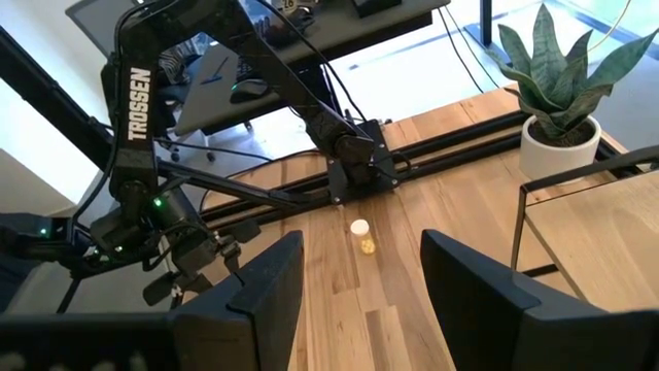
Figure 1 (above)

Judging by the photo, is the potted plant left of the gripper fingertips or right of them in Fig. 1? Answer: Right.
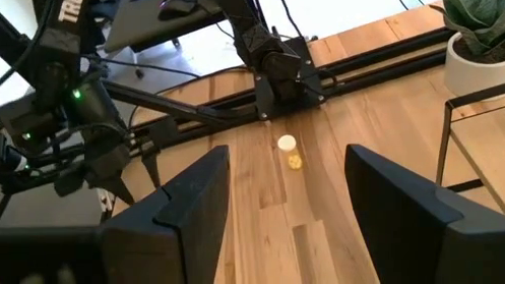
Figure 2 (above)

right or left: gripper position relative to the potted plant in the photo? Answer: Left.
